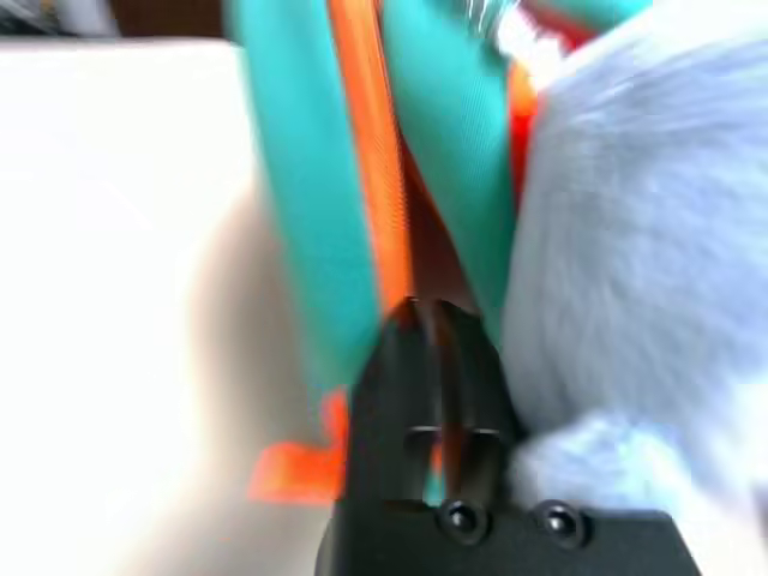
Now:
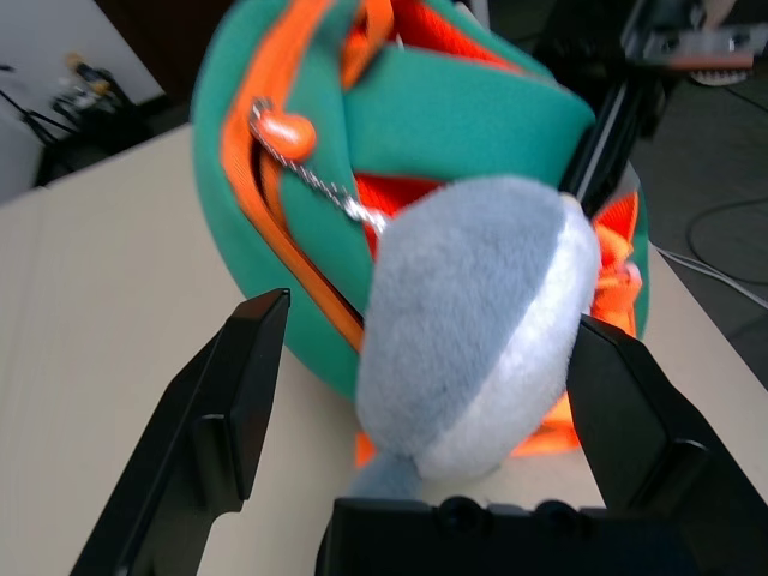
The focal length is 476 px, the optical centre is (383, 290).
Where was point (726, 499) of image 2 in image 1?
on the gripper
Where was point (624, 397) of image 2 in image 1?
on the gripper
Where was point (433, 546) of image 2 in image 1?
on the gripper
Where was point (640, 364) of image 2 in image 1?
on the gripper
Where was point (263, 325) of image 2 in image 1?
on the gripper
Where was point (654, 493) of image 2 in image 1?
on the gripper
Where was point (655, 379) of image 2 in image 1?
on the gripper
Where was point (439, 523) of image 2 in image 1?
on the gripper
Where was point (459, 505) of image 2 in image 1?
on the gripper
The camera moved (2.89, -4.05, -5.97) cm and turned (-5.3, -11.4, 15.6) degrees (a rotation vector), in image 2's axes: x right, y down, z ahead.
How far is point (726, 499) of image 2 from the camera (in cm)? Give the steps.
In image 1: it moves with the camera, so can't triangulate
Estimated depth ~ 6.9 cm
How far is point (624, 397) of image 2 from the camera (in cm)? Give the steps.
In image 1: it moves with the camera, so can't triangulate
Estimated depth ~ 8.9 cm
